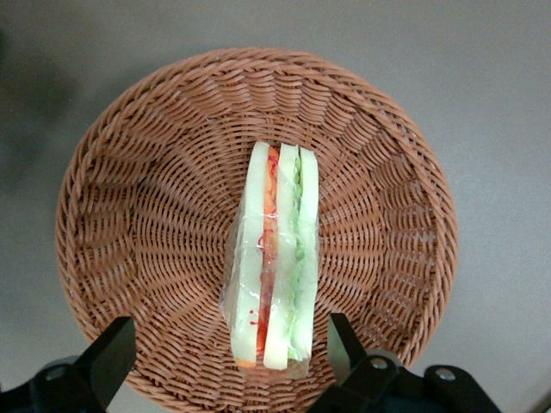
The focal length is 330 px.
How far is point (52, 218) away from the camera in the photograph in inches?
11.68

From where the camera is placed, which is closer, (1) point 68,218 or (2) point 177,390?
(1) point 68,218

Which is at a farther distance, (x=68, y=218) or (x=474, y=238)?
(x=474, y=238)

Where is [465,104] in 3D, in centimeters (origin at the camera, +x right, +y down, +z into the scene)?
(15.4, -8.8, 27.3)

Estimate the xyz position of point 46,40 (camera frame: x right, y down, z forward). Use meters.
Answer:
(-0.187, -0.138, 0.269)

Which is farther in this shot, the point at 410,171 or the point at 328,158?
the point at 328,158

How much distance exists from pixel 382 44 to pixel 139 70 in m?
0.198

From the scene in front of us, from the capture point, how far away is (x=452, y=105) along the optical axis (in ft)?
0.896

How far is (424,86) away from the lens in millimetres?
271

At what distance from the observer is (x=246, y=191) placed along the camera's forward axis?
0.220 meters

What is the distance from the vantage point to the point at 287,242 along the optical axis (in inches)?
8.11

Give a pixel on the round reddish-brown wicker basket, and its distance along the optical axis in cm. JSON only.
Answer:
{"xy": [155, 198], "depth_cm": 28.0}

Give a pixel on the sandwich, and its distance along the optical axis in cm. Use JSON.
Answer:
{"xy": [275, 258], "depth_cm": 19.9}

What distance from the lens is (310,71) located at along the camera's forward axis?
21.3 centimetres

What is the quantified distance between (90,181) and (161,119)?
69 millimetres

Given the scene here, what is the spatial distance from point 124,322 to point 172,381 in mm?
176

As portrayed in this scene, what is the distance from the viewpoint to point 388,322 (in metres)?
0.272

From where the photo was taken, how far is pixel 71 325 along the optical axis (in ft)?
1.040

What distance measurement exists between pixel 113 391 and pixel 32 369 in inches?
11.25
